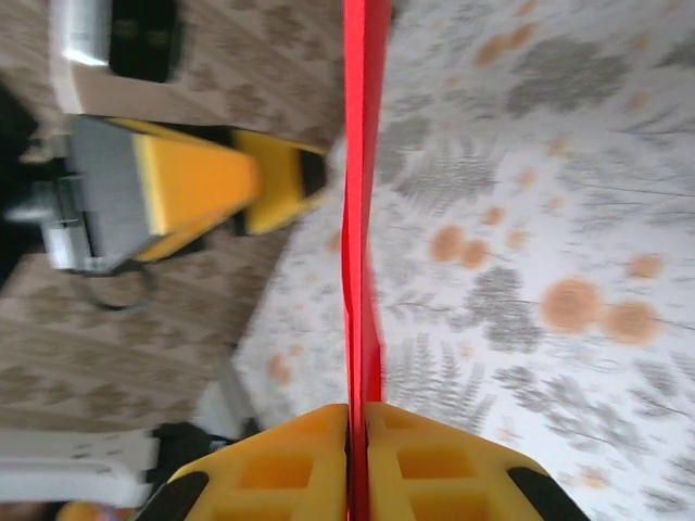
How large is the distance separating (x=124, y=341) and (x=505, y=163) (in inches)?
26.04

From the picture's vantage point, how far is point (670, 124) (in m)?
0.291

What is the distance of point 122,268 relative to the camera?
166 mm

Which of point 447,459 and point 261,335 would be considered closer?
point 447,459

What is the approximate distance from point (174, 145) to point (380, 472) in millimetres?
125

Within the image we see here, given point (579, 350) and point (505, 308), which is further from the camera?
point (505, 308)

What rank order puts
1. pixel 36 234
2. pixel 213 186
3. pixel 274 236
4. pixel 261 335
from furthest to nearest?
pixel 274 236 > pixel 261 335 > pixel 36 234 > pixel 213 186

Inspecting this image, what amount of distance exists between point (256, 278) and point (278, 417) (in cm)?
30.3

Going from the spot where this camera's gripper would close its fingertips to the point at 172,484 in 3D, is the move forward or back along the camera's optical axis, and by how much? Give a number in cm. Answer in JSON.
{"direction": "back", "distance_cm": 3.3}

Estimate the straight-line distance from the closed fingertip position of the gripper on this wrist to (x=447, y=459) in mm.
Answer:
27

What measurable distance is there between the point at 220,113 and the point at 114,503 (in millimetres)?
557

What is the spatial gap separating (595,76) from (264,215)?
1.024ft

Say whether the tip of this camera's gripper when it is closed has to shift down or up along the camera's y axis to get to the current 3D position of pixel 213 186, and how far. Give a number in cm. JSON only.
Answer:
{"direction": "up", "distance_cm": 6.2}

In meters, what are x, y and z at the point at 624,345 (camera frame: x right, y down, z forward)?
(0.173, 0.054, 0.265)

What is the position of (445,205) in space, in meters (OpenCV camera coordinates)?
(0.101, -0.058, 0.450)

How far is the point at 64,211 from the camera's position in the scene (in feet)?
0.574

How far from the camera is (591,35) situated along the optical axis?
37.4 cm

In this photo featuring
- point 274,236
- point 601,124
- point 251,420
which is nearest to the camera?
point 601,124

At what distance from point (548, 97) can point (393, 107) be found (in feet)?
0.884

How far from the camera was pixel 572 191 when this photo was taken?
1.095 feet

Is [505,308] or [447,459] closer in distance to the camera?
[447,459]

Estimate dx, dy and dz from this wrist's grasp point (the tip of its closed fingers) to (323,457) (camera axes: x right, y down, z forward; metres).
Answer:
(-0.006, -0.004, -0.026)

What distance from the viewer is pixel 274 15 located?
27.26 inches

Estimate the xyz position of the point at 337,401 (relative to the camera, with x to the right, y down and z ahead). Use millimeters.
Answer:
(-15, 158, 476)

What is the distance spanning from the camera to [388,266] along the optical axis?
0.491m

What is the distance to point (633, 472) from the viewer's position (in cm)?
23.8

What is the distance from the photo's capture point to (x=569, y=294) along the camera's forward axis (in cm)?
30.6
